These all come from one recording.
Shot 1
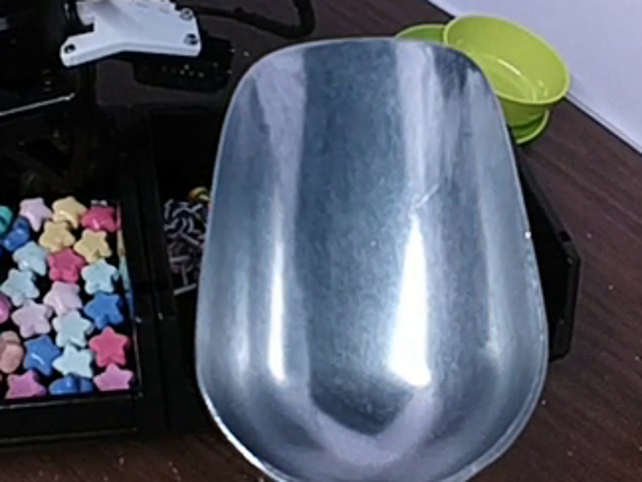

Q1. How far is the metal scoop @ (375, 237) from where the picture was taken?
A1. Approximately 134 mm.

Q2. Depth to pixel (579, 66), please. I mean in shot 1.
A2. Approximately 598 mm.

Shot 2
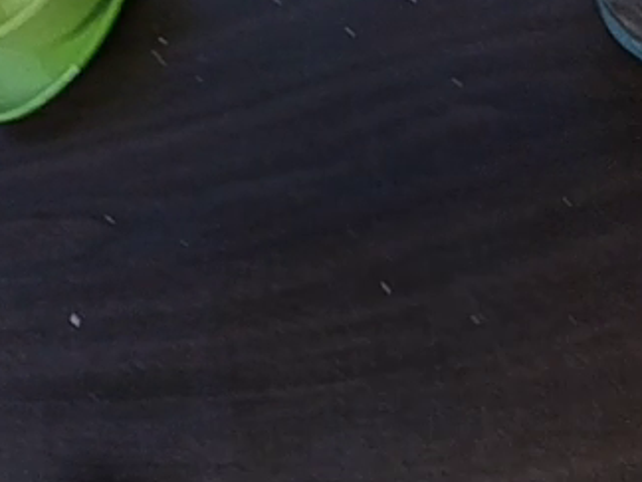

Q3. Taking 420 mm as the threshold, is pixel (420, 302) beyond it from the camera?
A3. Nope.

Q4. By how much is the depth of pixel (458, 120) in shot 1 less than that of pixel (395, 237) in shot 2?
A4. 127 mm.

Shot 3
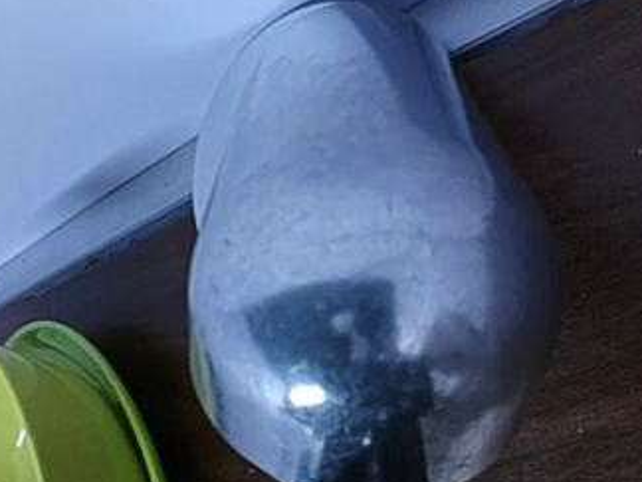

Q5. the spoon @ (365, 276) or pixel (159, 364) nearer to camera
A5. The spoon @ (365, 276).

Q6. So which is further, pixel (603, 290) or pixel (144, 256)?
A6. Pixel (144, 256).

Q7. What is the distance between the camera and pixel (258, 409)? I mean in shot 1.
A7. Approximately 111 mm.

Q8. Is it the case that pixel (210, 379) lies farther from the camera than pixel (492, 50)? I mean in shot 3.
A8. Nope.

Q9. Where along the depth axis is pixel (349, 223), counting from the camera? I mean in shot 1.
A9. Approximately 136 mm.

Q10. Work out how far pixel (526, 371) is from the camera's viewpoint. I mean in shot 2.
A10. Approximately 234 mm.

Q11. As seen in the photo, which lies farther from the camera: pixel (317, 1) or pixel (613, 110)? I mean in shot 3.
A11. Pixel (317, 1).

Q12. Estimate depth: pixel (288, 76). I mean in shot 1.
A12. Approximately 148 mm.

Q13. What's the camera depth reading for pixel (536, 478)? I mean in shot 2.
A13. Approximately 222 mm.

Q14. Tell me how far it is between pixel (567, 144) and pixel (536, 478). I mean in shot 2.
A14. Approximately 128 mm.

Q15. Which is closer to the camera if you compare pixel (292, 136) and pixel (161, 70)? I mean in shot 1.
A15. Pixel (292, 136).

